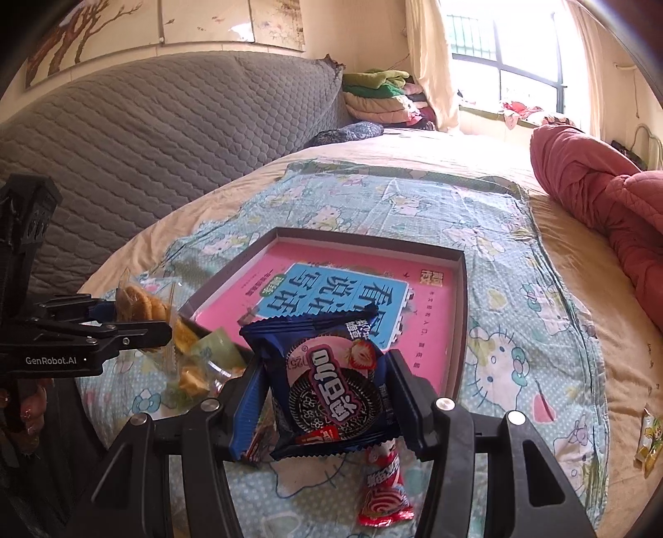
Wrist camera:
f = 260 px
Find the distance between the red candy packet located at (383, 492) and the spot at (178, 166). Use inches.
34.1 inches
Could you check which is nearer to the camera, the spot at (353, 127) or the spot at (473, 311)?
the spot at (473, 311)
